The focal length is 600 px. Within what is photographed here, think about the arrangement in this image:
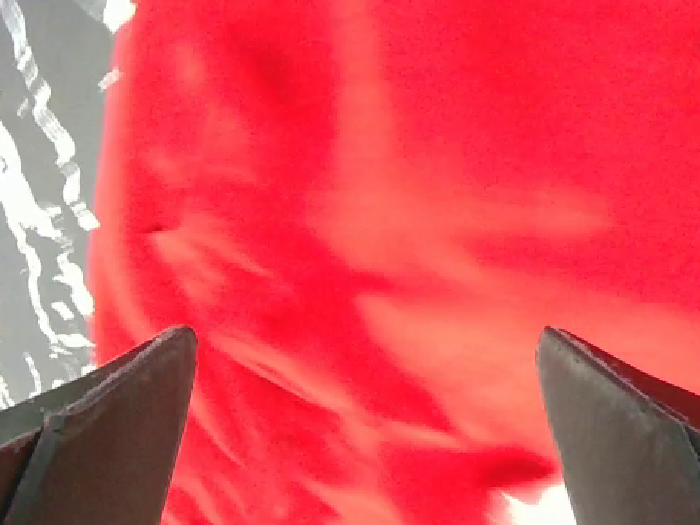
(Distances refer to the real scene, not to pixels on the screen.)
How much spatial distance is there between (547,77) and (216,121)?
115 mm

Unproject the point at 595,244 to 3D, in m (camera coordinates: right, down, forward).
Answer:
(0.080, -0.006, 0.192)

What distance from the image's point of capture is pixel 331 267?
0.230 metres

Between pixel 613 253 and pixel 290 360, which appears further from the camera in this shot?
pixel 290 360

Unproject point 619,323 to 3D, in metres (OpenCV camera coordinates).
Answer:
(0.092, 0.021, 0.202)

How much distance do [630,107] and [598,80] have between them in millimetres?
13

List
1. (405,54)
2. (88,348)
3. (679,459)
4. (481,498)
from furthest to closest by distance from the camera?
(88,348) > (481,498) > (405,54) > (679,459)

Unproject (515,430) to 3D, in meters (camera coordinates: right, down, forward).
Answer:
(0.068, 0.069, 0.244)

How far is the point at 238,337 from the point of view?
263 millimetres

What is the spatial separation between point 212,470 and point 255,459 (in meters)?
0.034

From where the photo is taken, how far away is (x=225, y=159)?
222 mm

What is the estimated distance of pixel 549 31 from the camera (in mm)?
169

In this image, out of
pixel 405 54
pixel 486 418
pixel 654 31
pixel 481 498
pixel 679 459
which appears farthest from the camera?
pixel 481 498

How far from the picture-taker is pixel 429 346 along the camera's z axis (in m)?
0.235

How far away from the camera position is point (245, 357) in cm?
26.8

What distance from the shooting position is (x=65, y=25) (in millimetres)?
238

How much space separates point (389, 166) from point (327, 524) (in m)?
0.205

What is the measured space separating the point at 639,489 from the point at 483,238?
0.118 meters

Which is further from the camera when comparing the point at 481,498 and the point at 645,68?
the point at 481,498

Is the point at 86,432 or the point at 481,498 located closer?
the point at 86,432

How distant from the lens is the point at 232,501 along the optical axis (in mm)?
335

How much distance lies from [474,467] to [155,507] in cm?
17.4

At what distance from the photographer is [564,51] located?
0.169 m
